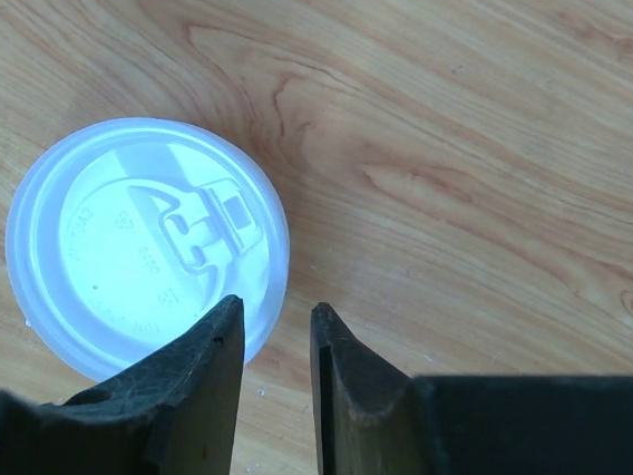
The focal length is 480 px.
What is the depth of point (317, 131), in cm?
18.7
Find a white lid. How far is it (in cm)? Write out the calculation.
Location: (147, 230)
Opposite edges: (6, 262), (285, 227)
Apparent size = √((285 − 6)² + (262 − 227)²) = 281 px
Real size ≈ 9.3 cm
Distance from the camera = focal length × real size / apparent size = 480 × 9.3 / 281 = 15.9 cm
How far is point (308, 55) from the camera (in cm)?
18.1
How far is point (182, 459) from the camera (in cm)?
7.3
